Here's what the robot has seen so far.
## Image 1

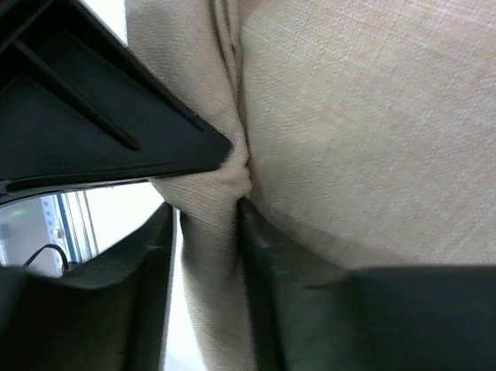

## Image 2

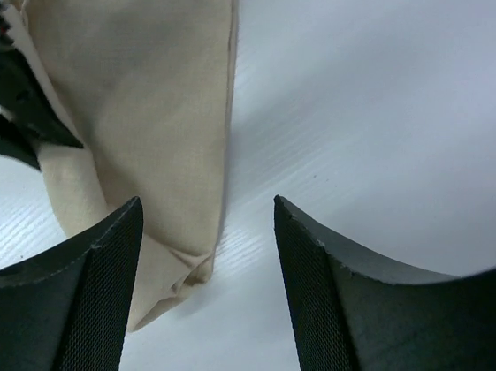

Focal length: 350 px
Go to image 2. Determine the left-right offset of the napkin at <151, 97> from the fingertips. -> left by 3.9 cm
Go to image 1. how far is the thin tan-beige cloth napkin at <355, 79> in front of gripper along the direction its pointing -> about 0.7 cm
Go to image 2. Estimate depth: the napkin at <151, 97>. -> about 24.3 cm
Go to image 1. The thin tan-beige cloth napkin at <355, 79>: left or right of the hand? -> right
